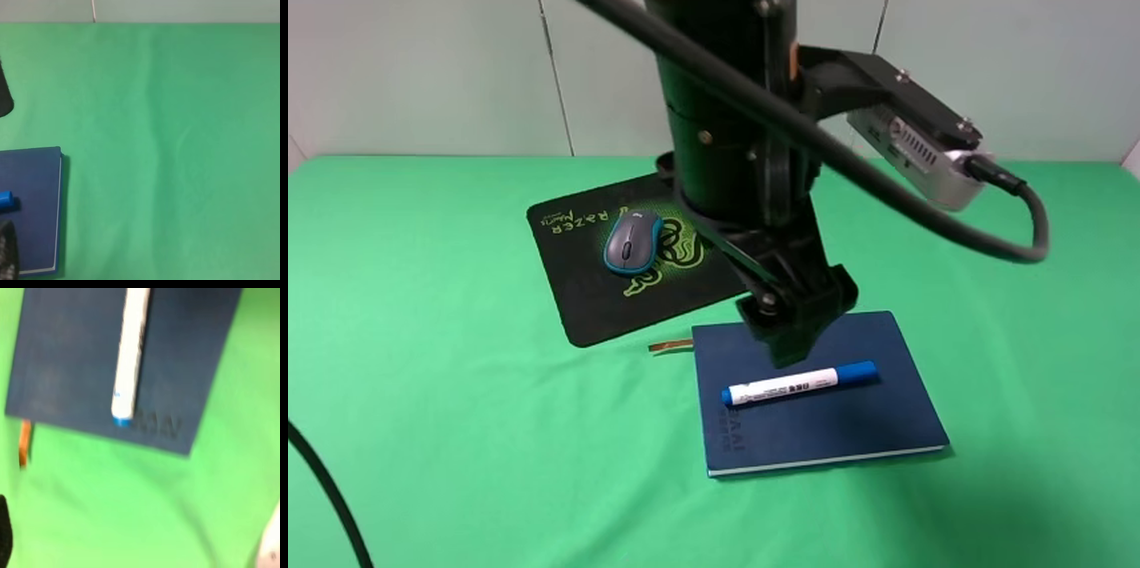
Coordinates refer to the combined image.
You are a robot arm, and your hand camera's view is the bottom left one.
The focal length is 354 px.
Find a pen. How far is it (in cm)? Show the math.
Position in the image: (130, 358)
Opposite edges: (117, 354), (140, 357)
Apparent size = √((140 − 117)² + (357 − 354)²) = 23 px
Real size ≈ 1.8 cm
Distance = focal length × real size / apparent size = 354 × 1.8 / 23 = 27.7 cm
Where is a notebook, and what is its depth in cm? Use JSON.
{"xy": [69, 364], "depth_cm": 28.0}
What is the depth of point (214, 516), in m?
0.331
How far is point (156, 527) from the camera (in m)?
0.334
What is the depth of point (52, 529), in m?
0.335
